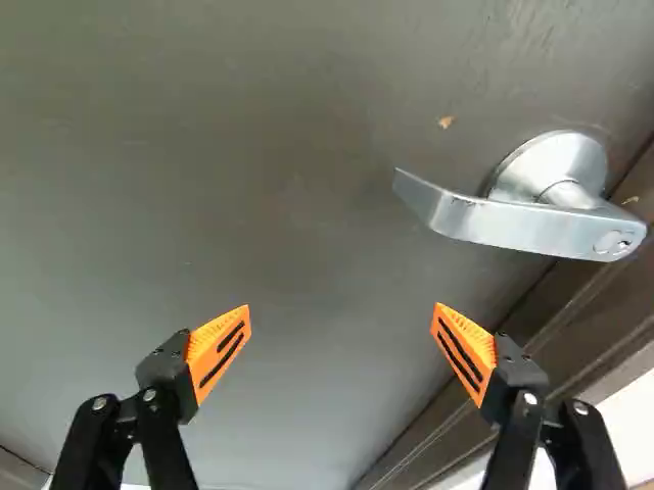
**Question:** How far away from the viewer does point x=405, y=287 sit?
(a) 86.7cm
(b) 45.9cm
(c) 12.9cm
(d) 24.3cm
**Answer:** d

**Question:** what's the real distance point x=405, y=287 to the metal lever located at x=516, y=226
(a) 3.1cm
(b) 6.3cm
(c) 12.8cm
(d) 26.1cm
**Answer:** c

**Question:** Guess how far the metal lever located at x=516, y=226 is from the lens.
(a) 5.8cm
(b) 27.5cm
(c) 12.6cm
**Answer:** c

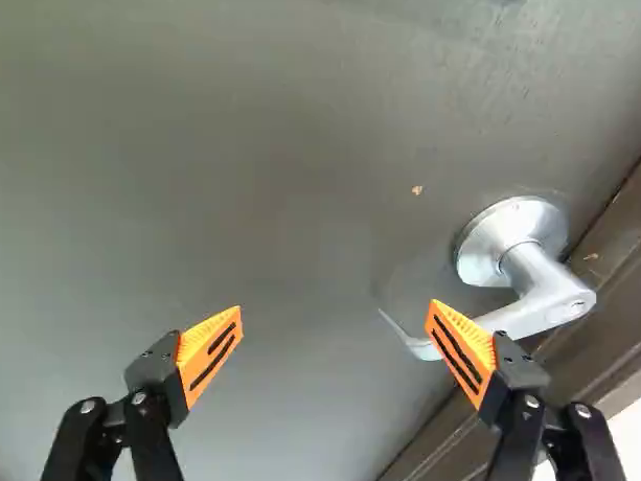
**Question:** How far away from the viewer does the bent silver handle located at x=544, y=284 sit?
(a) 8.8cm
(b) 45.4cm
(c) 26.3cm
(d) 15.2cm
**Answer:** d

**Question:** what's the real distance point x=363, y=388 to the bent silver handle located at x=544, y=284
(a) 16.0cm
(b) 23.7cm
**Answer:** b

**Question:** Guess how far point x=251, y=161 is from the lens.
(a) 32.5cm
(b) 60.9cm
(c) 17.4cm
(d) 114.1cm
**Answer:** c

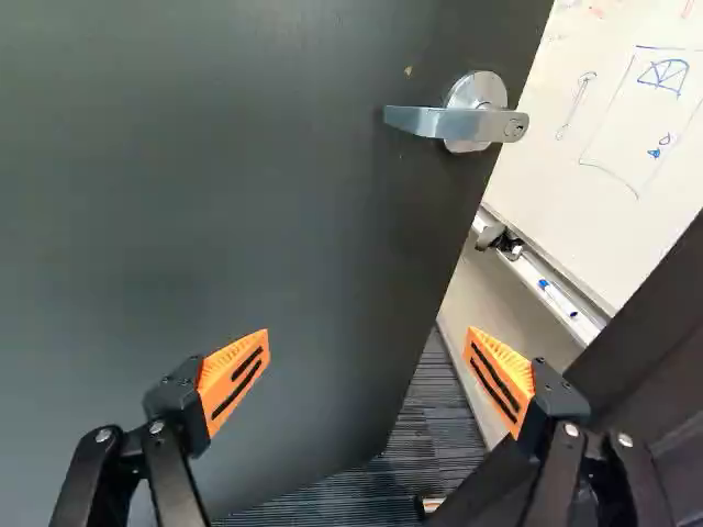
**Question:** How far away from the viewer does the silver lever handle located at x=472, y=115 sit?
(a) 9.2cm
(b) 14.8cm
(c) 23.8cm
**Answer:** c

**Question:** what's the real distance the whiteboard located at x=627, y=131 to the marker located at x=560, y=299
(a) 19.0cm
(b) 36.6cm
**Answer:** b

**Question:** Guess how far point x=489, y=200 is from the lens.
(a) 246.1cm
(b) 91.0cm
(c) 149.7cm
**Answer:** b

